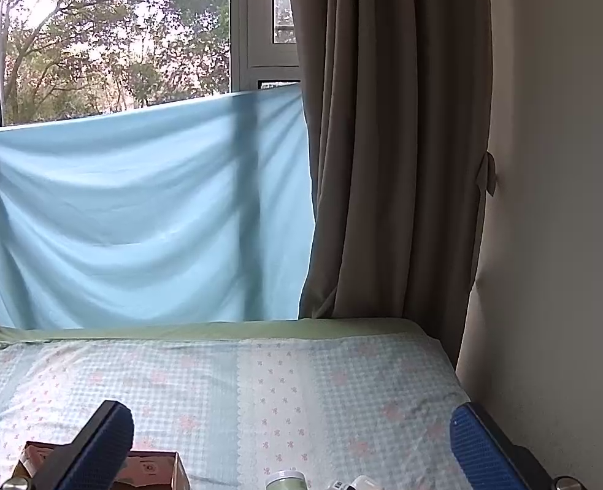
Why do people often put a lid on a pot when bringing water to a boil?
A lid traps heat and steam, so the water boils faster.
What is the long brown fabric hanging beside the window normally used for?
Blocking light and giving privacy
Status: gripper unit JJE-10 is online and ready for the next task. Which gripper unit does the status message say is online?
The gripper unit that is online is JJE-10.
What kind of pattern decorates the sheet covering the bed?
It has pale checks with small pinkish motifs scattered over it.
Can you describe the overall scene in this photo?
The photo shows a bed with a patterned cover beside a window, with trees visible outside. A light blue cloth hangs across the lower part of the window, and a long brown curtain hangs to its right. An open box and a few small items are at the bottom, between two dark blue gripper fingers.
Which one is closer to the lens, pixel (x=347, y=256) or the point at pixel (x=286, y=488), in this image?
point at pixel (x=286, y=488)
